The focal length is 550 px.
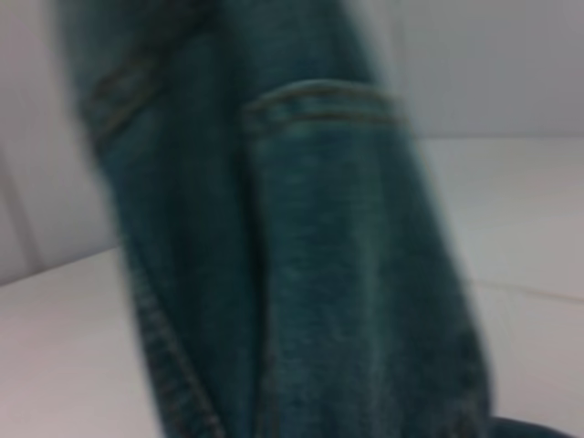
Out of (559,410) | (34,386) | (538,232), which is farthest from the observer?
(538,232)

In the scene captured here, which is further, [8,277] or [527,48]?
[527,48]

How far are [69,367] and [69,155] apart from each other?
1.039 ft

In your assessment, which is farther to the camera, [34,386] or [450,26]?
[450,26]

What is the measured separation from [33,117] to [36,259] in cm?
16.4

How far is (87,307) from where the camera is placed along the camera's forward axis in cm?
54.1

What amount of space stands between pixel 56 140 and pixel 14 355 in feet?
0.921

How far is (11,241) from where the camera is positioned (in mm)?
631

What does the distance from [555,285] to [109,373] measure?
0.346 metres

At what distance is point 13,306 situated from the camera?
1.880ft

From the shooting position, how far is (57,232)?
66.3 cm

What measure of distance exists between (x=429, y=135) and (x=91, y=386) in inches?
36.01

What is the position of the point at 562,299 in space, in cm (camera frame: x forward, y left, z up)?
(41.6, -19.7, -5.9)

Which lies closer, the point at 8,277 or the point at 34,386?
the point at 34,386

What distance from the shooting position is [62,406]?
0.366 meters

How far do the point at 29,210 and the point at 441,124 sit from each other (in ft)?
2.579

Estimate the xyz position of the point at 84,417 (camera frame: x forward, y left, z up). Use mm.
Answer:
(350, 134, -124)

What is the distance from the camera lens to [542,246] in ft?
1.728

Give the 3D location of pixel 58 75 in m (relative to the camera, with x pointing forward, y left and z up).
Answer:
(0.632, 0.271, 0.164)

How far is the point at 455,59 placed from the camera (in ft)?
3.359

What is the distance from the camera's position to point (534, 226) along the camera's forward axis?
587mm

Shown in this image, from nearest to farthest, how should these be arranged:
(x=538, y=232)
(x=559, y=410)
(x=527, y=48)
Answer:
(x=559, y=410) → (x=538, y=232) → (x=527, y=48)

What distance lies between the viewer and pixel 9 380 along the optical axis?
414 mm
